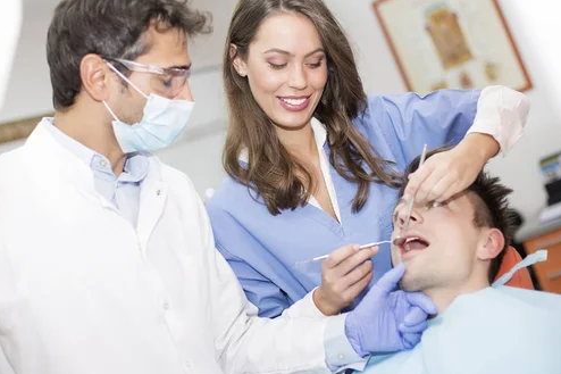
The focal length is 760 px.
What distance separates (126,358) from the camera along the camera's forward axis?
1478 millimetres

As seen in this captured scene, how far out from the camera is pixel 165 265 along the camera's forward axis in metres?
1.59

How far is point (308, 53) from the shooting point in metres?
1.82

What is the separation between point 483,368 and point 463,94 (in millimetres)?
714

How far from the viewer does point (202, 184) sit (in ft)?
16.9

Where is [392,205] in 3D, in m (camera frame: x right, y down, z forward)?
(0.28, 0.05, 1.93)

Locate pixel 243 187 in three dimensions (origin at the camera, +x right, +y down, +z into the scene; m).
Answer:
(-0.09, 0.00, 1.93)

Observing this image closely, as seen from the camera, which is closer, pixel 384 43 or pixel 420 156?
pixel 420 156

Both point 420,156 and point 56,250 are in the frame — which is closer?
point 56,250

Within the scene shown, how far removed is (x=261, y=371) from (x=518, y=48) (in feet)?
9.99

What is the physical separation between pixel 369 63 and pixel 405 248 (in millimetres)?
2953

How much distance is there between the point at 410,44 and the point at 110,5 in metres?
3.18

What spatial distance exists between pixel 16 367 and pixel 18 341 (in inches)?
2.9

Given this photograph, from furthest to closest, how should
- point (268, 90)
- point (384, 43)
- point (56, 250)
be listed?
point (384, 43), point (268, 90), point (56, 250)

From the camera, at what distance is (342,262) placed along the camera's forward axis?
65.6 inches

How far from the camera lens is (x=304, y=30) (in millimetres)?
1826

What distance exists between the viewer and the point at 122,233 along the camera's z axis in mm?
1541

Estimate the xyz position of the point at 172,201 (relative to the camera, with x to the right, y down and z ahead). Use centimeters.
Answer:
(-25, 3, 172)

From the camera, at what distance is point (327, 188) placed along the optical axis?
6.38 ft

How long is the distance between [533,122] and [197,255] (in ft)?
10.2

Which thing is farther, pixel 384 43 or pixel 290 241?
pixel 384 43

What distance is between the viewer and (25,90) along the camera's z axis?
14.1 ft

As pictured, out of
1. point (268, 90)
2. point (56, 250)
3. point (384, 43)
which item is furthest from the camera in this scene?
point (384, 43)
